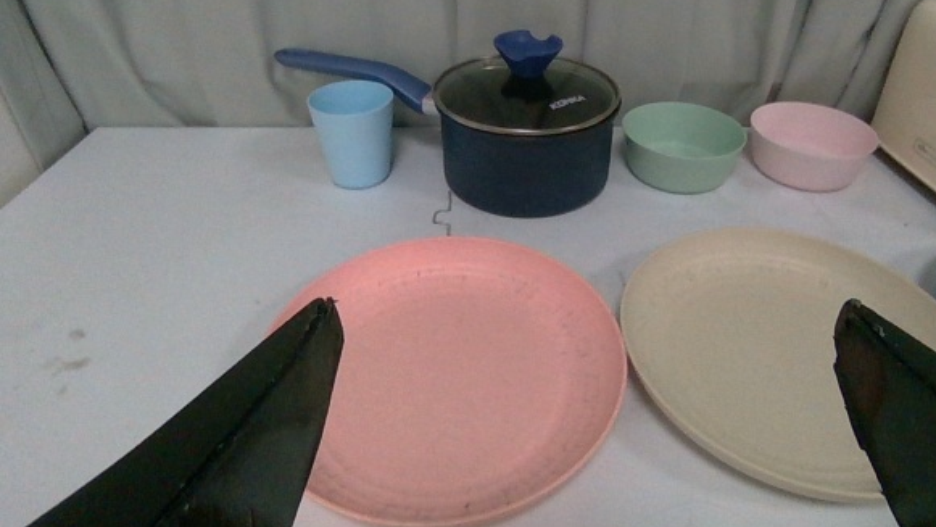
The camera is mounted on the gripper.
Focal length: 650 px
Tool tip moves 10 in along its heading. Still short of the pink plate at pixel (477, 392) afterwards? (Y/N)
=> N
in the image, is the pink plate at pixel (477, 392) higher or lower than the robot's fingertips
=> lower
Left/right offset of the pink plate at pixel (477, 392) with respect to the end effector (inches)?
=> 1.3 in to the left
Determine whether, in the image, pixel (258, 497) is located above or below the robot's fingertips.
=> below
